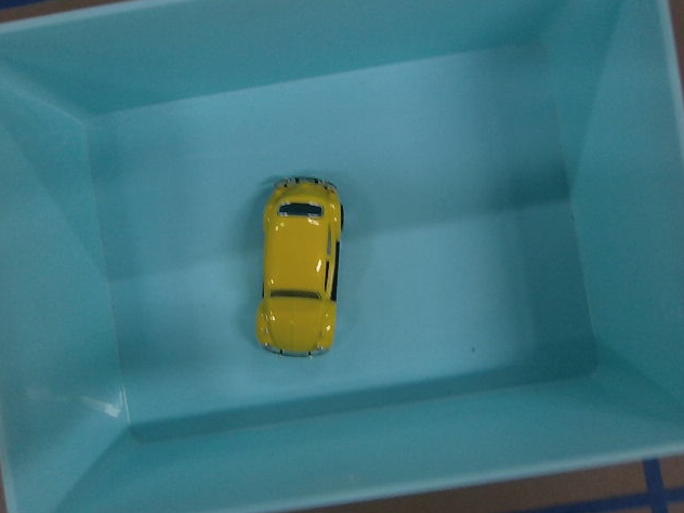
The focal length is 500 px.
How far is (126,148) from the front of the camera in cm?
32.7

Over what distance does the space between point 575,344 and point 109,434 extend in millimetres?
294

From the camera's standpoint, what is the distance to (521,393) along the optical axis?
30.7 centimetres

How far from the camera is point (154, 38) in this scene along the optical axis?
25.2cm

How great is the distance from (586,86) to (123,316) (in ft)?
1.034

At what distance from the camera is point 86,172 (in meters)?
0.324

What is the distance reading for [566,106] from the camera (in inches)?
12.00

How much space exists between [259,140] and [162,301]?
122 mm

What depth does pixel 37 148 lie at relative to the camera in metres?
0.280

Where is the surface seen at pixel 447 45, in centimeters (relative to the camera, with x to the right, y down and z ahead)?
(6.5, -13.0, 30.7)

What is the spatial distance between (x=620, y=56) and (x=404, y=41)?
0.115 meters

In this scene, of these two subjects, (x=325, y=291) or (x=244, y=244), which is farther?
(x=244, y=244)

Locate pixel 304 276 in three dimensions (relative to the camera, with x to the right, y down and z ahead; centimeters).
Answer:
(-2.2, 1.2, 29.2)

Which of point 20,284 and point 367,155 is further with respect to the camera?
point 367,155

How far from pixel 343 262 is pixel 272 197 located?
61 millimetres

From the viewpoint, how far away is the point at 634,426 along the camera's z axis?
24.2 centimetres

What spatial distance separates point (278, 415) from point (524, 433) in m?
0.149

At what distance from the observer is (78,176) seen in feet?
1.030

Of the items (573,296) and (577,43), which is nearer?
(577,43)

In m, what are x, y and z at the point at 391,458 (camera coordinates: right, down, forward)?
(0.025, 0.102, 0.254)

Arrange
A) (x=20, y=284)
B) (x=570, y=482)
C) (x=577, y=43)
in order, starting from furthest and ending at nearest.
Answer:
(x=570, y=482) → (x=577, y=43) → (x=20, y=284)

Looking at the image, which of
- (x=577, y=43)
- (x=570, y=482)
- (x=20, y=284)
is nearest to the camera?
(x=20, y=284)

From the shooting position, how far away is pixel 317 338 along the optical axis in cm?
29.8
